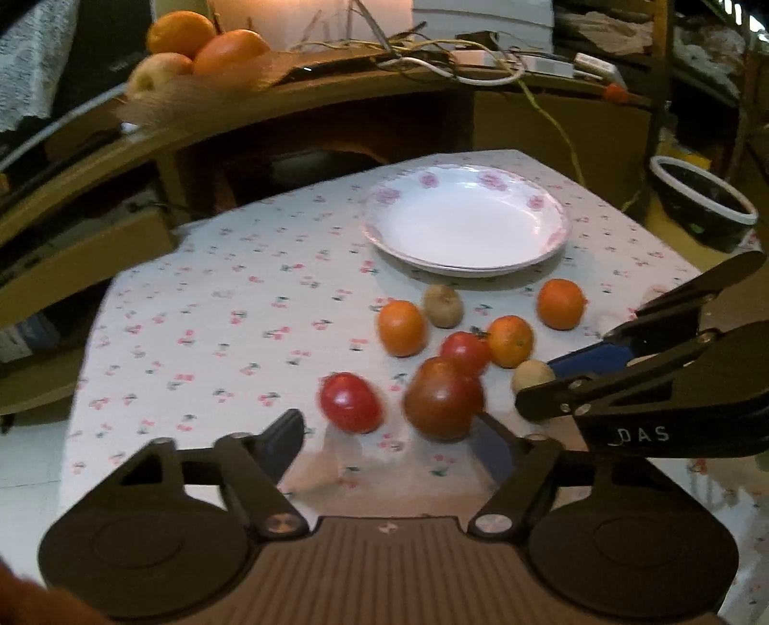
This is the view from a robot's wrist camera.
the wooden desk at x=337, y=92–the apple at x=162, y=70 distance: 20.2 centimeters
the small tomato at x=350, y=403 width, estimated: 2.9 centimeters
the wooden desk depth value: 33.4 centimeters
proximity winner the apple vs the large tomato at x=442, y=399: The large tomato
